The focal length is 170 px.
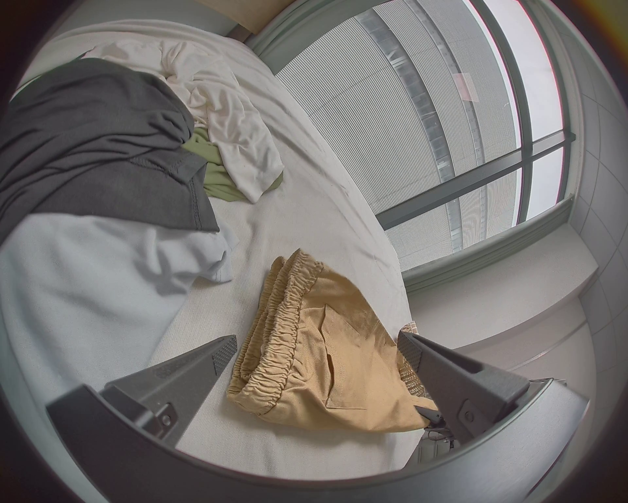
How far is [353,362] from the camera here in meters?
0.208

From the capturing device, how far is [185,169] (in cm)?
12.2

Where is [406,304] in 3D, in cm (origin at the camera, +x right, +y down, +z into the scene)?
(60.8, 34.9, 99.9)

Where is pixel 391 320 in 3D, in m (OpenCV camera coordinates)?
(0.281, 0.248, 0.554)

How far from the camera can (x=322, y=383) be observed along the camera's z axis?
135 mm

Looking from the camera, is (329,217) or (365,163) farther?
(365,163)

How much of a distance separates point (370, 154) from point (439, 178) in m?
0.640

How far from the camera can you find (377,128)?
0.916 m

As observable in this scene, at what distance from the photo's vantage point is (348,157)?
1.080 metres

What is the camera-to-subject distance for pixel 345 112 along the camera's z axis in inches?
33.91

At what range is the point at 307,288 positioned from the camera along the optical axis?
6.58 inches

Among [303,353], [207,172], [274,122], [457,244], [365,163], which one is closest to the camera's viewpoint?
[303,353]

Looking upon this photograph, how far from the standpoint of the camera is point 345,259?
0.403 metres

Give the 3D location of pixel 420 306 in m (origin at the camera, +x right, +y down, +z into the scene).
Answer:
(1.245, 0.646, 1.729)

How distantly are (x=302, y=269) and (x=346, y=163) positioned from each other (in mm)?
1172

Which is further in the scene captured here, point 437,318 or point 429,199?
point 437,318

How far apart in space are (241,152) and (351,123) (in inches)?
40.94

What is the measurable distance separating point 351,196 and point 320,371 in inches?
28.39

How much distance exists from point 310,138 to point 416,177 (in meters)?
0.998

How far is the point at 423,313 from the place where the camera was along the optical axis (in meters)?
1.670

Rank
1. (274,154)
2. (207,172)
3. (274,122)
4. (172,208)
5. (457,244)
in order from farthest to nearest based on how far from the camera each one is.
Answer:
(457,244) > (274,122) > (274,154) > (207,172) > (172,208)

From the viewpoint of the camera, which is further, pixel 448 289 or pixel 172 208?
pixel 448 289

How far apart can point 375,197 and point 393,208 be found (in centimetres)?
20.2
